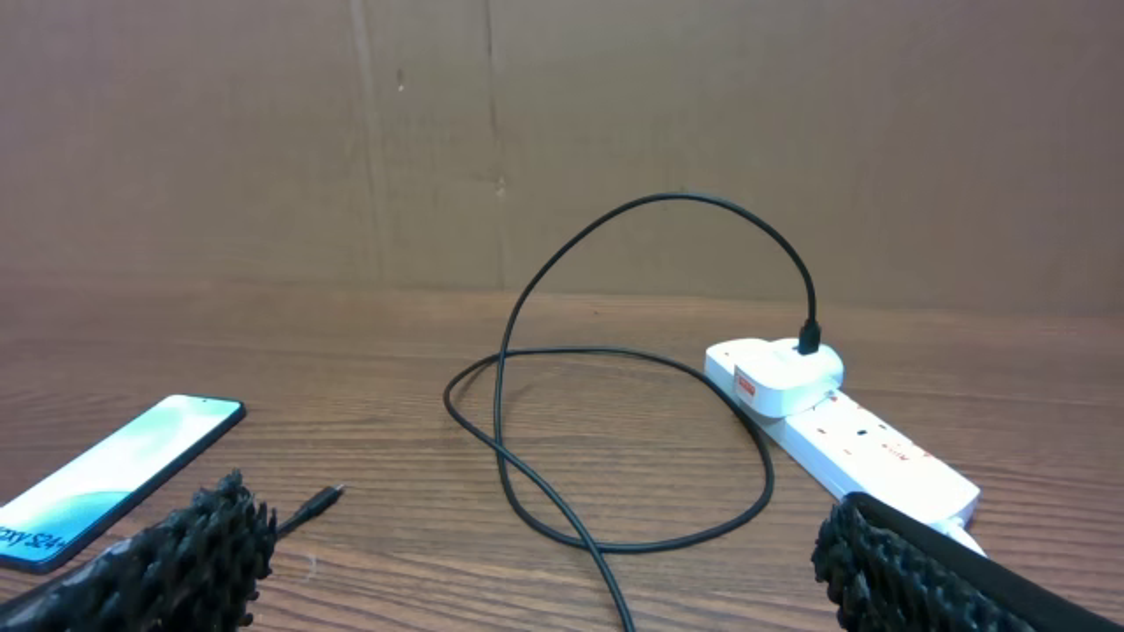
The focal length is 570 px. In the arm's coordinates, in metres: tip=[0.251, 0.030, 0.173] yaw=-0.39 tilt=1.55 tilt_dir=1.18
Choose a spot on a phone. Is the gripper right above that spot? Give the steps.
Phone: pixel (64, 511)
Going straight down, the gripper lands: below the picture
Error right in the picture ≈ -0.310 m
Error up in the picture ≈ 0.188 m
Picture right, in the arm's axes = (cos(yaw), sin(yaw)) = (cos(-0.39), sin(-0.39)) = (0.925, -0.380)
Picture up, in the arm's axes = (-sin(yaw), cos(yaw)) = (0.380, 0.925)
Move = error right * picture right + error up * picture up = -0.310 * (0.925, -0.380) + 0.188 * (0.380, 0.925) = (-0.215, 0.292) m
Target = tip + move = (0.251, 0.030) + (-0.215, 0.292) = (0.036, 0.322) m
Length of the move = sqrt((-0.215)^2 + 0.292^2) = 0.363 m
Lined up (within 0.02 m)? 0.363 >= 0.02, so no
